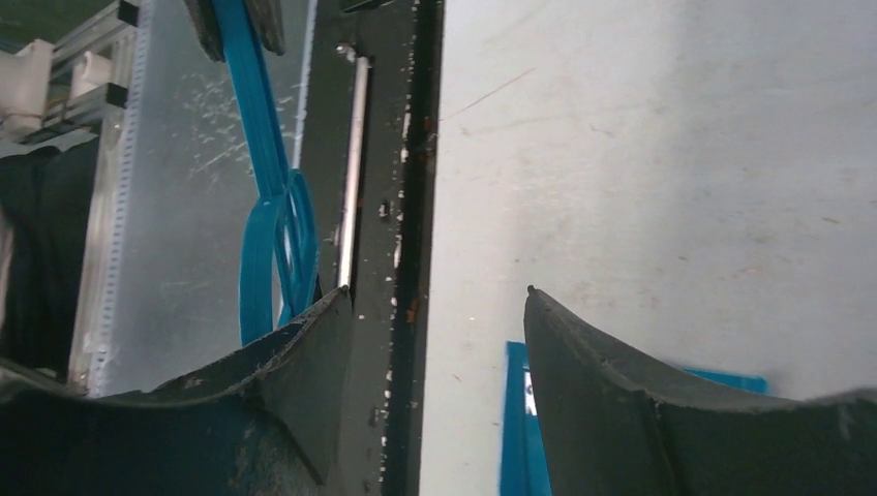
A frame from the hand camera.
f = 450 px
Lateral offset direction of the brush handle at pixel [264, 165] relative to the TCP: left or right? Pretty sure it's left.
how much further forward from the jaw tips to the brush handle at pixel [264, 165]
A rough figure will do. Estimated 2 centimeters.
